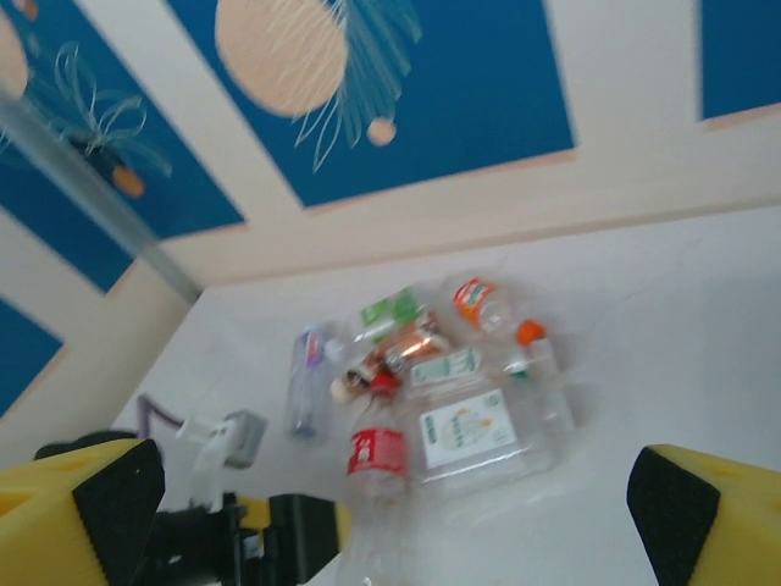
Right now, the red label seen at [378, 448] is 16 in from the gripper tips.
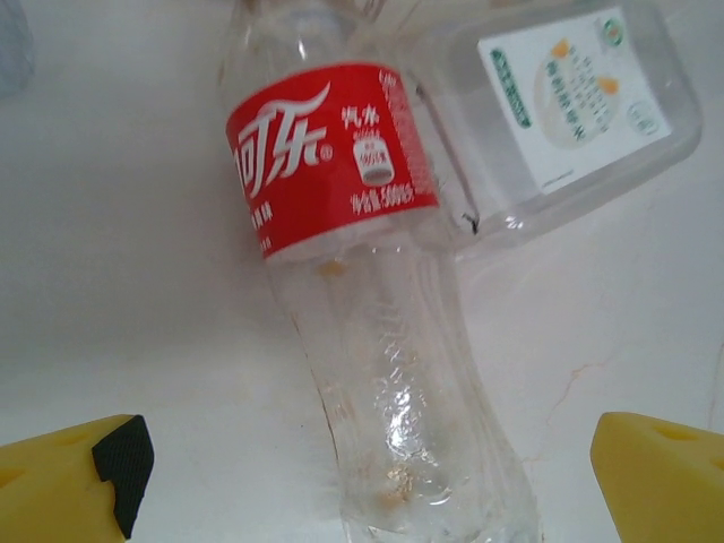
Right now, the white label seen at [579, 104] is 6 in from the gripper tips.
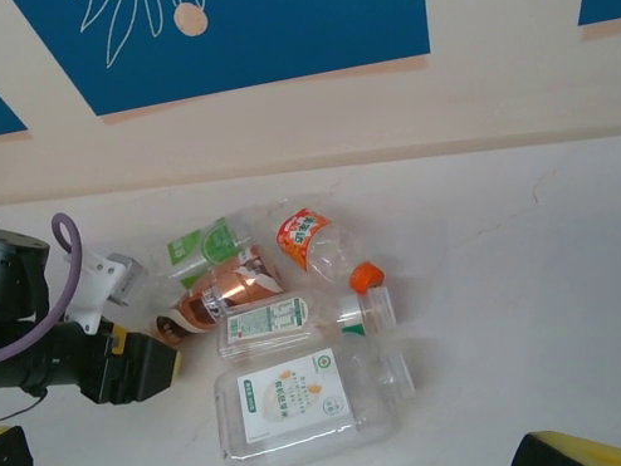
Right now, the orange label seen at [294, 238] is 16 in from the gripper tips.
